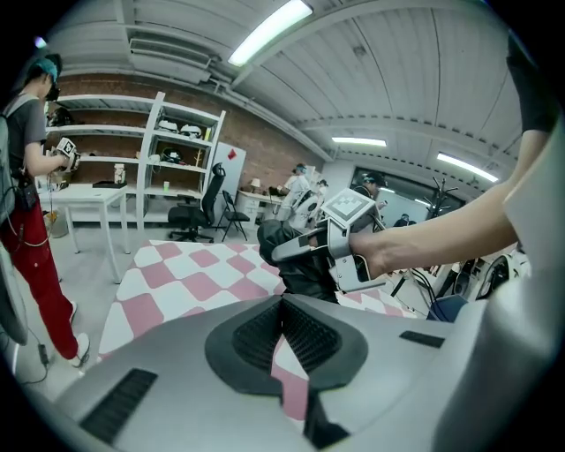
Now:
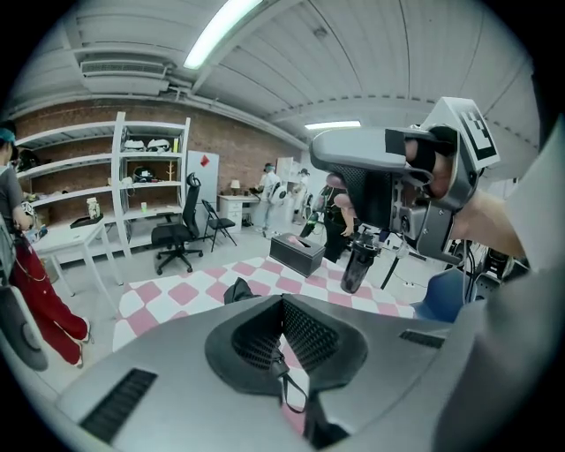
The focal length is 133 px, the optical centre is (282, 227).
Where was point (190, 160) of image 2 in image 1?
[218, 151]
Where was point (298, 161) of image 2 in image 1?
[320, 171]
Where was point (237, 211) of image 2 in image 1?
[253, 208]
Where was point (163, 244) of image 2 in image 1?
[178, 224]
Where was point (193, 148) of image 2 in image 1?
[223, 141]
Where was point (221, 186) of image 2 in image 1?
[242, 182]
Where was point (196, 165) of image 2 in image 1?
[223, 157]
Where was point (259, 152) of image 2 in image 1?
[283, 156]
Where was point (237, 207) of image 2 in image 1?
[254, 204]
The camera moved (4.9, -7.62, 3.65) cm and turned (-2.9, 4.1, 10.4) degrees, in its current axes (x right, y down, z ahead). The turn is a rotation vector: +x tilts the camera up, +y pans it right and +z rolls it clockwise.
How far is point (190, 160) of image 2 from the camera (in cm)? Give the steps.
Same point in image 1: (218, 151)
Lens distortion: too large to triangulate
Depth by eye ≈ 172.3 cm
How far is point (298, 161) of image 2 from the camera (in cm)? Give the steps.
Same point in image 1: (320, 171)
Lens distortion: small
Corrected for the turn = (320, 171) rotated by (2.9, -4.1, -10.4) degrees = (299, 159)
Disparity in y = 159 - 161 = -2 px, too small to triangulate
Depth by eye ≈ 453.9 cm
